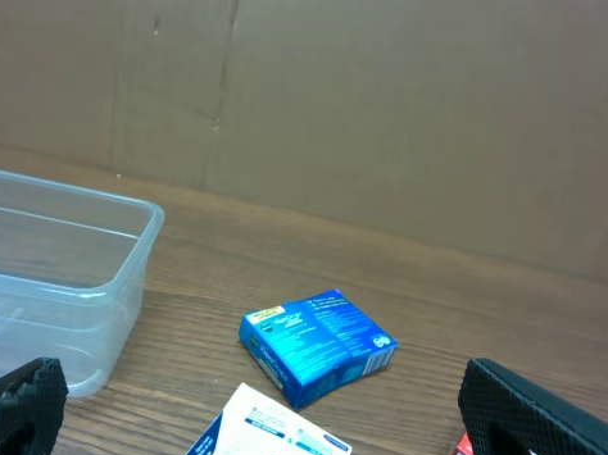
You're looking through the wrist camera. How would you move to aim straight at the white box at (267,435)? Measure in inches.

Right: 0.2 in, down: 5.6 in

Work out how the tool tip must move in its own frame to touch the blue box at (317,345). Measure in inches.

Right: 1.9 in, down: 5.9 in, forward: 7.5 in

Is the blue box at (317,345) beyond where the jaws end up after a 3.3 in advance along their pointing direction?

Yes

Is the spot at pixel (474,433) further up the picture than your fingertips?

No

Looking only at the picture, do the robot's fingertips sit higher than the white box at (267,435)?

Yes

